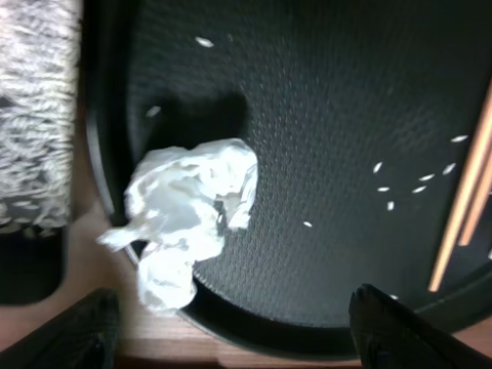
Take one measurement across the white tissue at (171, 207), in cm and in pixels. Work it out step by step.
True size ≈ 5.4 cm
Edge pixels: (132, 177), (222, 245)
Size in pixels = √((222 − 132)² + (245 − 177)²) = 113 px
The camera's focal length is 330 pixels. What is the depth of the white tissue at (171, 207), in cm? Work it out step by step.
Depth = focal length × true size / size in pixels = 330 × 5.4 / 113 = 15.8 cm
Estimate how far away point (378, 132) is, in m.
0.192
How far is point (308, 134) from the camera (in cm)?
18.4
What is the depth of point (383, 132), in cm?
19.2
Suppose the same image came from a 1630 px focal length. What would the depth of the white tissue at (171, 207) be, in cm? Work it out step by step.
Depth = focal length × true size / size in pixels = 1630 × 5.4 / 113 = 77.9 cm
